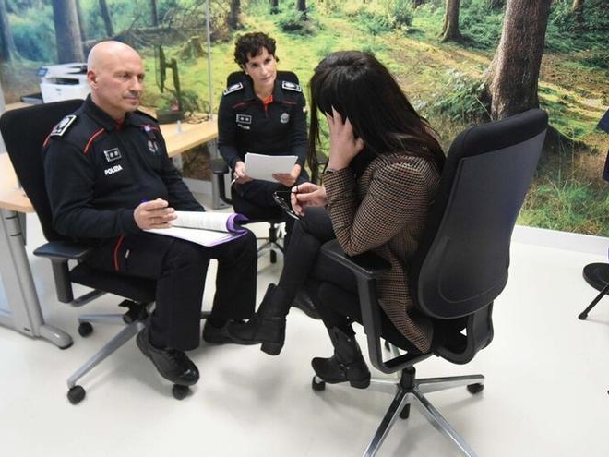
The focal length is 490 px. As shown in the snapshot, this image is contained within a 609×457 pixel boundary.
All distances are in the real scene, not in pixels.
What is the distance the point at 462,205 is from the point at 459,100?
2107mm

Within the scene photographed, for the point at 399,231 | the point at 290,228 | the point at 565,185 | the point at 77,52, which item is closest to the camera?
the point at 399,231

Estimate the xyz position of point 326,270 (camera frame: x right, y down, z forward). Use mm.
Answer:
(67, 130, 1497)

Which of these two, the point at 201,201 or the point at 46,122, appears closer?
the point at 46,122

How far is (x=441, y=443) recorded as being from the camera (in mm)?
1650

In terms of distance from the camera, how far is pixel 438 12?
285 centimetres

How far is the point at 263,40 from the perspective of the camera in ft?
7.61

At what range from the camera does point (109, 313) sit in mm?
2322

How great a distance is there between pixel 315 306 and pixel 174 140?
4.99 feet

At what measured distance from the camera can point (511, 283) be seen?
263cm

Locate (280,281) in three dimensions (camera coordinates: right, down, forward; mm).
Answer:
(-77, 174, 1620)

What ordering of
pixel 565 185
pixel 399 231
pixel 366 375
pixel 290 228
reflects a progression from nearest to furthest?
pixel 399 231, pixel 366 375, pixel 290 228, pixel 565 185

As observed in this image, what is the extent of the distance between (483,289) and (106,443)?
1323 millimetres

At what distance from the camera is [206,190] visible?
3789 millimetres

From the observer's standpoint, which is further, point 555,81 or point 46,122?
point 555,81

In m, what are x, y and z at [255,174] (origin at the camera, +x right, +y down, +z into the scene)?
(-0.23, -0.25, 2.26)

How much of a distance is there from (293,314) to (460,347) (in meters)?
1.12

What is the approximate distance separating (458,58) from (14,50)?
3098mm

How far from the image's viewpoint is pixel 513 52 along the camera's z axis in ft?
9.09

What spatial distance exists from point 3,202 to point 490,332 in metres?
1.74

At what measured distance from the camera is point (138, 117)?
194cm

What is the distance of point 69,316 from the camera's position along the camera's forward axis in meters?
2.34
